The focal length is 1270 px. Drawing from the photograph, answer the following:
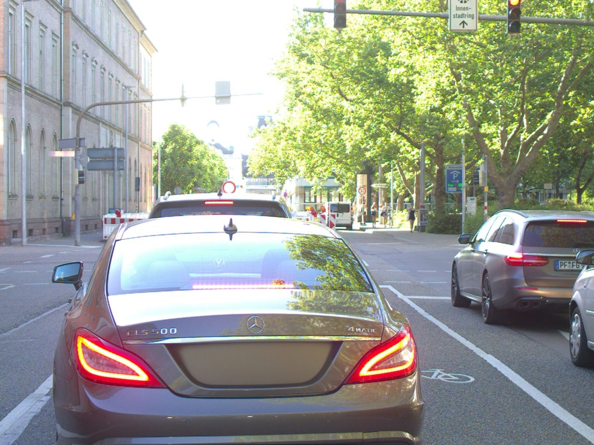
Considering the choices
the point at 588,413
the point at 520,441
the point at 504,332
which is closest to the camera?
the point at 520,441

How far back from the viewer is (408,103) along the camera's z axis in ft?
216

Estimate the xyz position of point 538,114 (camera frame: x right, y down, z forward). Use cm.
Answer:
(1037, -463, 5481)

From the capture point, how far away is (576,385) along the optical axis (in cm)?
1095

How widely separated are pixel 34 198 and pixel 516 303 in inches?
1234

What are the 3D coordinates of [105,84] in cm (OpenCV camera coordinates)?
(-989, -710, 6575)

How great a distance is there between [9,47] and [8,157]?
3790 mm

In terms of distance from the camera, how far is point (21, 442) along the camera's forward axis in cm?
825

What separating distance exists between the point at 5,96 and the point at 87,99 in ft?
50.0

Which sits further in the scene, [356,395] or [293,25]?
[293,25]

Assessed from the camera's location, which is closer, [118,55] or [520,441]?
[520,441]

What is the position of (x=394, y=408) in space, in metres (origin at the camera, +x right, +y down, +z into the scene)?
(0.43, 0.82, 5.67)

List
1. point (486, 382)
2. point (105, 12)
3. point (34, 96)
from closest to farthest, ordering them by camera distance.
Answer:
1. point (486, 382)
2. point (34, 96)
3. point (105, 12)

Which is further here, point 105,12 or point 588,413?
point 105,12

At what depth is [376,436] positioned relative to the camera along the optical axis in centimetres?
568

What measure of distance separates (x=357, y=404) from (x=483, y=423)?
11.2 ft

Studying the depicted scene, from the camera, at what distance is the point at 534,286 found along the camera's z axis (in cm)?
1535

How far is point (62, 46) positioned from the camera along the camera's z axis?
53.9 meters

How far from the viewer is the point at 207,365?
5.72 metres

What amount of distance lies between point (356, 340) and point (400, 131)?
210 ft

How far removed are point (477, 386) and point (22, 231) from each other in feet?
117

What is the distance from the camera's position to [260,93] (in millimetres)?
47817

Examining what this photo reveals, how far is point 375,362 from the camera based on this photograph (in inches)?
228
